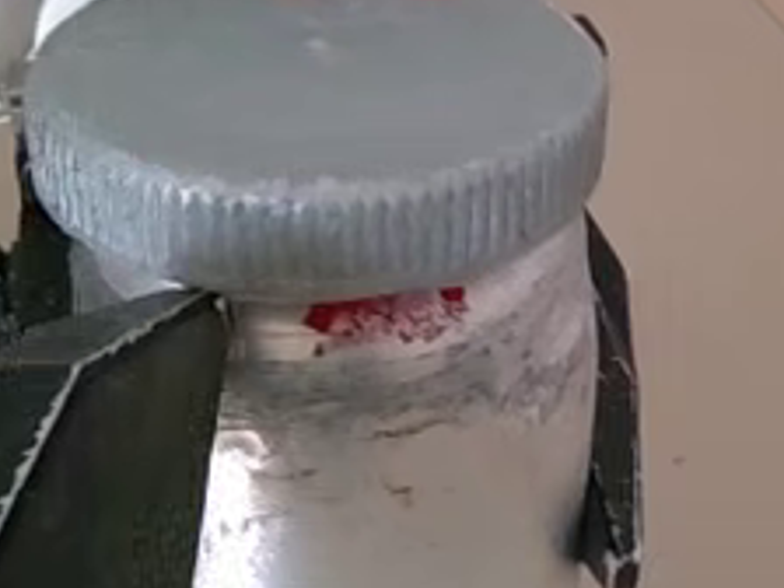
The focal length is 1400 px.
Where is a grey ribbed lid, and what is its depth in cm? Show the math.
Pixel: (267, 127)
Opposite edges: (26, 127), (603, 127)
Apparent size = 603 − 26 = 577 px
Actual size ≈ 4.6 cm
Distance = focal length × actual size / apparent size = 1400 × 4.6 / 577 = 11.2 cm
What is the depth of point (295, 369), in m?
0.111
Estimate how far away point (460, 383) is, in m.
0.115
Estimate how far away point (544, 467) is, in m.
0.124
